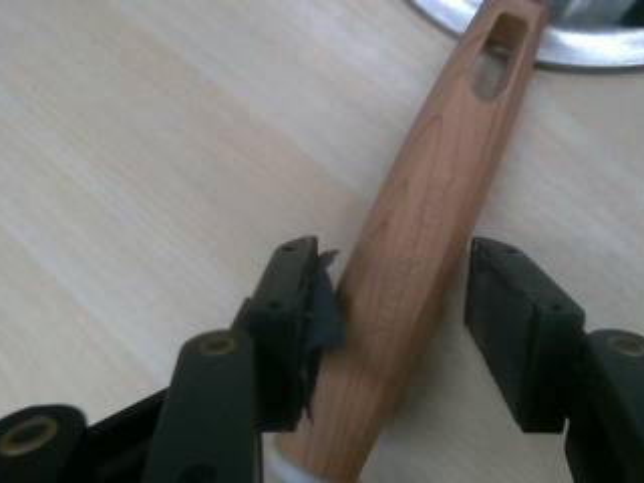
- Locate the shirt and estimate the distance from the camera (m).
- This photo doesn't show any shirt.
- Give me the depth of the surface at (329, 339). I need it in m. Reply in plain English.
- 0.081 m, roughly.
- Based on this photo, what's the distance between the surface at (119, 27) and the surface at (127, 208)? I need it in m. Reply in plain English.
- My estimate is 0.058 m.
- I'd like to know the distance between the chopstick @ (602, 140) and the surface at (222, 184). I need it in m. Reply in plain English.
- This image doesn't seem to have a chopstick in it.
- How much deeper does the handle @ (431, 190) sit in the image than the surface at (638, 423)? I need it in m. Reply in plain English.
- The gap is 0.041 m.
